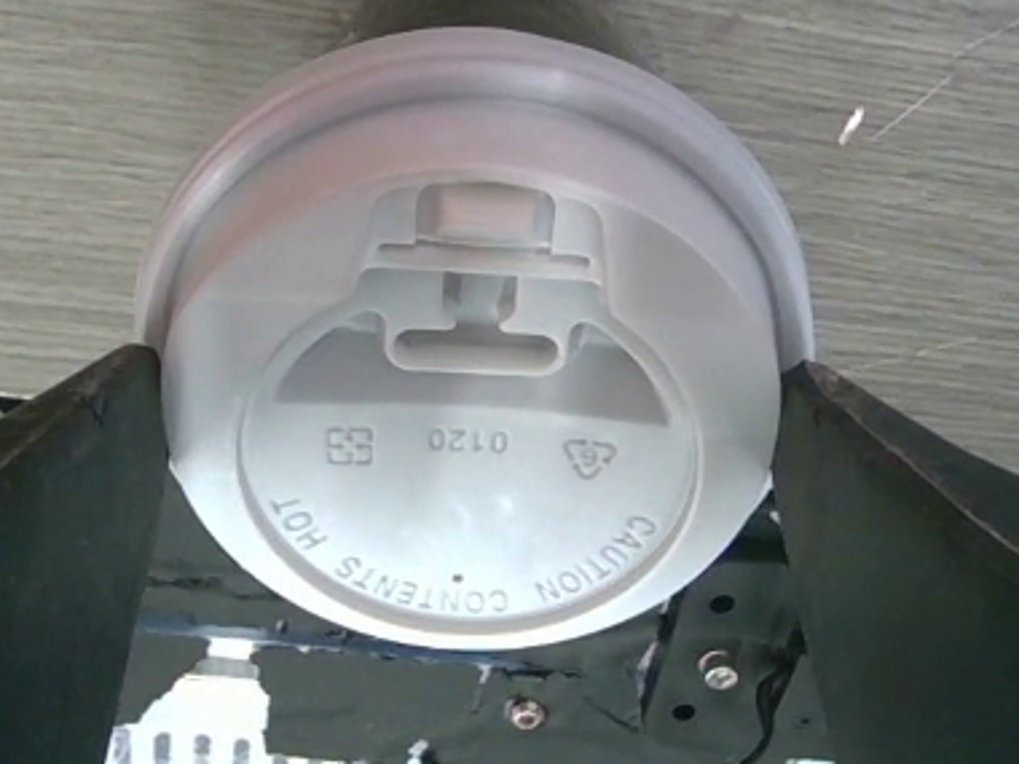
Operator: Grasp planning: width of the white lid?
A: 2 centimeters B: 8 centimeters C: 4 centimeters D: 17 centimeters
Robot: B
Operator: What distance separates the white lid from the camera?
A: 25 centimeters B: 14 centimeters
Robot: B
